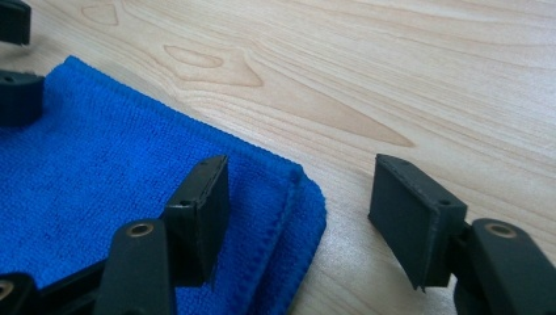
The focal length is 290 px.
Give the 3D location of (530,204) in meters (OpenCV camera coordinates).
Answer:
(0.092, 0.017, 0.103)

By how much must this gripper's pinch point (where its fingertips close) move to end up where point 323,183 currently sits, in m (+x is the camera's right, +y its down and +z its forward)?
(0.009, 0.004, 0.001)

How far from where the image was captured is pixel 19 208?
0.328 ft

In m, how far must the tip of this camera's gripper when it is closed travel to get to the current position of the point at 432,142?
0.06

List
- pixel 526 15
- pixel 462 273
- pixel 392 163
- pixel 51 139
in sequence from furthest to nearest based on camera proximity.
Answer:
pixel 526 15 → pixel 51 139 → pixel 392 163 → pixel 462 273

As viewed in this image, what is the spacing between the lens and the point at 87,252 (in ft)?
0.30

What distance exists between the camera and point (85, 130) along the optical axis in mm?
115

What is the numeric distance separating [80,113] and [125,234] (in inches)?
3.28

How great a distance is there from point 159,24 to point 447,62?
0.498 feet

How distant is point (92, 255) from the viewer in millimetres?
91

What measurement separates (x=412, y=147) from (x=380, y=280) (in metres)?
0.05

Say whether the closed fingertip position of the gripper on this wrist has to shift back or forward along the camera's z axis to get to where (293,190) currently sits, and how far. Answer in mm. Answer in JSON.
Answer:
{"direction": "back", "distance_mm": 20}

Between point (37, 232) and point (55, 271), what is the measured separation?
1.6 cm

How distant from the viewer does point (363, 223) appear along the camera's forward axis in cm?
10.6

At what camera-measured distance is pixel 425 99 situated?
4.90 inches

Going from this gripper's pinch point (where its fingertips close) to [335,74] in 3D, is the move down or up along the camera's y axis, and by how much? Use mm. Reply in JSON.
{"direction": "up", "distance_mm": 46}

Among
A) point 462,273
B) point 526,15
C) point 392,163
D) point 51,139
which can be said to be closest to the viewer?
point 462,273

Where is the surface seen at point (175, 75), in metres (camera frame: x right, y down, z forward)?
(-0.052, -0.041, 0.144)

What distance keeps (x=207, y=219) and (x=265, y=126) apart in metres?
0.06

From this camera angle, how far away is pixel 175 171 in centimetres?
10.1

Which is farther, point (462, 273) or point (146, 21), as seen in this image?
point (146, 21)

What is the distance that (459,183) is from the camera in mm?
108

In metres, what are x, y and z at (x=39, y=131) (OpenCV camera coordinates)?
(-0.098, -0.010, 0.116)

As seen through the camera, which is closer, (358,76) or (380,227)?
(380,227)

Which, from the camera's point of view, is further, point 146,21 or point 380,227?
point 146,21

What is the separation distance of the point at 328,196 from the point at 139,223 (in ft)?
0.23

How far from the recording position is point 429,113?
0.399ft
